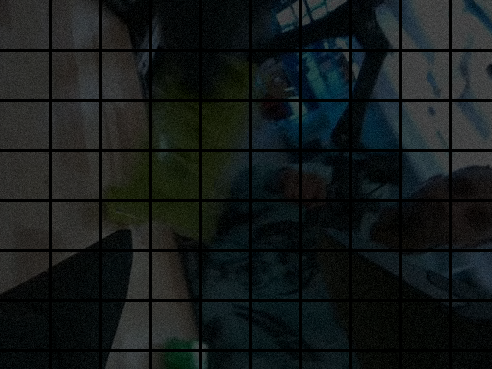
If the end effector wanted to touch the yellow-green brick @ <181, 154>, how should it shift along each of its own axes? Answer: 1.7 cm left, 2.6 cm up, 2.1 cm forward
